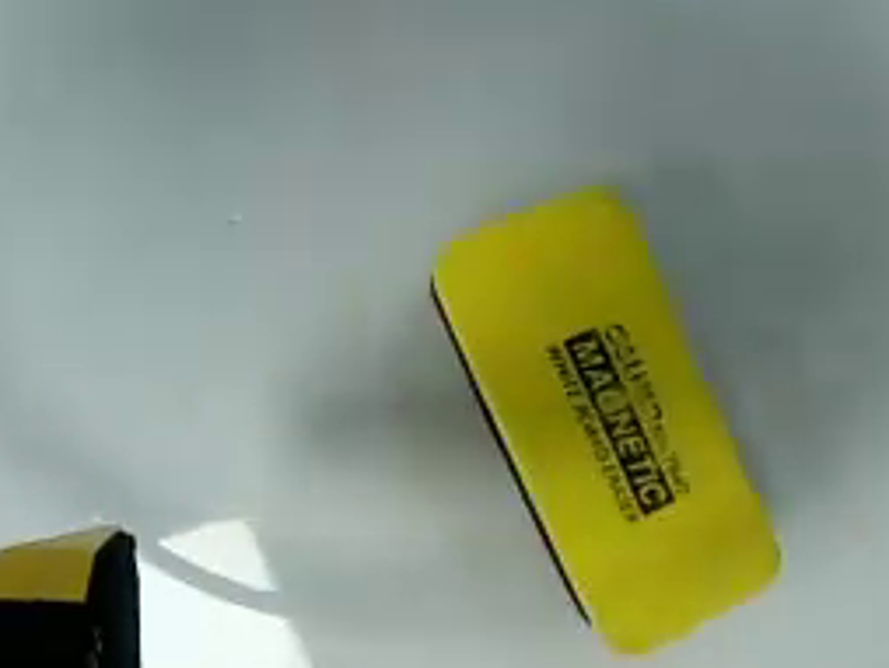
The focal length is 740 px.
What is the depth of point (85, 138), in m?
0.183
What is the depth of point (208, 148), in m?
0.189
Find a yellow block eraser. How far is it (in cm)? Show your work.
Position in the image: (610, 424)
Edges: (511, 462), (700, 378)
Apparent size = √((700 − 511)² + (462 − 378)²) = 207 px
Physical size ≈ 4.8 cm
Distance = focal length × physical size ÷ apparent size = 740 × 4.8 ÷ 207 = 17.2 cm
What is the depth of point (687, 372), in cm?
17.0
